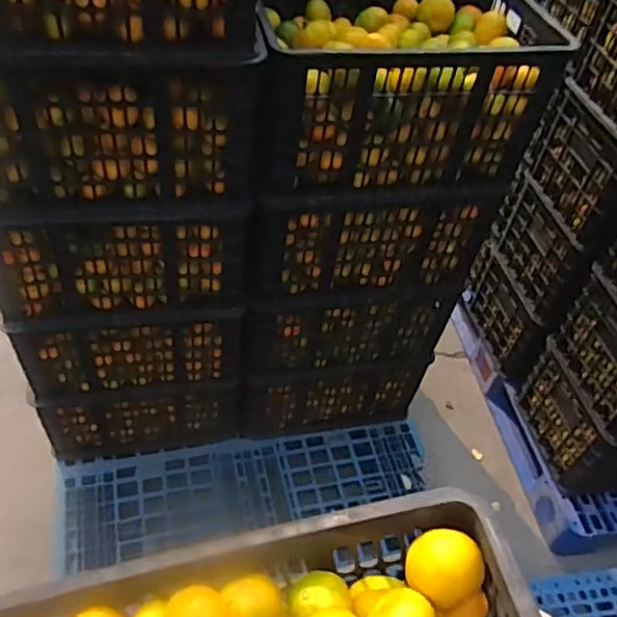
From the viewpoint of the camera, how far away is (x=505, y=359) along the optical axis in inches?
78.44

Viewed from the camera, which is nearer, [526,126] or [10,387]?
[526,126]

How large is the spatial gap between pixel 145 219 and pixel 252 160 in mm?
227

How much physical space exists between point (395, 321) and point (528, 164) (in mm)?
664

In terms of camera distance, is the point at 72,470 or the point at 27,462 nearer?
the point at 72,470

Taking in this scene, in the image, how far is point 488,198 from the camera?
120.2 cm

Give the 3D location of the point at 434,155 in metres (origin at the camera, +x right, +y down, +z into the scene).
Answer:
(0.224, -0.274, 1.081)

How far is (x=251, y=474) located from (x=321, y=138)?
1.007 meters

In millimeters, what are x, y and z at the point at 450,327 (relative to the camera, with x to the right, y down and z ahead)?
(531, 71, 2308)

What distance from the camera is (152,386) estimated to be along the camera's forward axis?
1.487 m

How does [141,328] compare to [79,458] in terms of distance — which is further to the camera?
[79,458]

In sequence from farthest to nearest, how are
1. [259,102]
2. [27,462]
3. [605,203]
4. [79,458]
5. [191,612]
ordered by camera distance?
[27,462] > [79,458] > [605,203] > [259,102] > [191,612]

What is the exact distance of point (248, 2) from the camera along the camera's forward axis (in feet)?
2.592

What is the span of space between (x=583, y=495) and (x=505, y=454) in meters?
0.311

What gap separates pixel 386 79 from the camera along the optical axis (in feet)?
3.087

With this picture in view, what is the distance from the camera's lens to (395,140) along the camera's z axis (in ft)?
3.402

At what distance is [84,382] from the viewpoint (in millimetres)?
1420

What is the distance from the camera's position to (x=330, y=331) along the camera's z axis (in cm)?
143.8

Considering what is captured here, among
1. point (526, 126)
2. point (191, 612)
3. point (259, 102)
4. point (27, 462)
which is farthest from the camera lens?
point (27, 462)

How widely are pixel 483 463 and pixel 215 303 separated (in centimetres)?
117.6

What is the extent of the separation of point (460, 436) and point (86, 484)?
1.205 metres

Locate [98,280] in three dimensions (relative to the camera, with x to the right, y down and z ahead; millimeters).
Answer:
(-417, -55, 1175)

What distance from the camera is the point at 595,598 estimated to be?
1574mm
